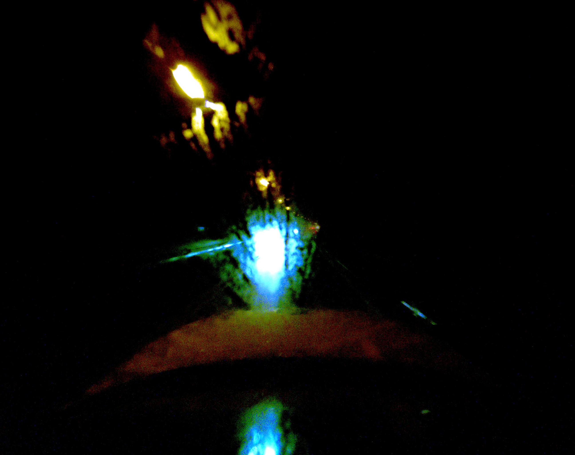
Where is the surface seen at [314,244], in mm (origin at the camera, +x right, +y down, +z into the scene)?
(2175, 1659, 20279)

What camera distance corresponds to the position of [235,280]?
21.5 feet

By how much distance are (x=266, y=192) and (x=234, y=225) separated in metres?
6.47

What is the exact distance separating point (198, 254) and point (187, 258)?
133cm

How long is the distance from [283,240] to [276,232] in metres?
1.28

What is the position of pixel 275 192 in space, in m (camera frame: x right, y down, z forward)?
(-1.61, -3.28, 21.03)

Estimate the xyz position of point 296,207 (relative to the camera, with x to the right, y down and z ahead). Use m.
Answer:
(0.97, -3.42, 40.08)

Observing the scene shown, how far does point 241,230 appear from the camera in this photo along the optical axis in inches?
1052

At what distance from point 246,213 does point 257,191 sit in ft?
27.8

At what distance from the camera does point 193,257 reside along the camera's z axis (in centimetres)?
1139

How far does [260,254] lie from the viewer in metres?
12.3

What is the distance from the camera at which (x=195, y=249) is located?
572 inches

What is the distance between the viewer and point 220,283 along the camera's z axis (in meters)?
5.99

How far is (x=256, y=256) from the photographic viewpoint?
11425 mm

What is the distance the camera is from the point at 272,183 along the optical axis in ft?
56.6

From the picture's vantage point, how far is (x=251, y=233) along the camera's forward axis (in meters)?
30.5
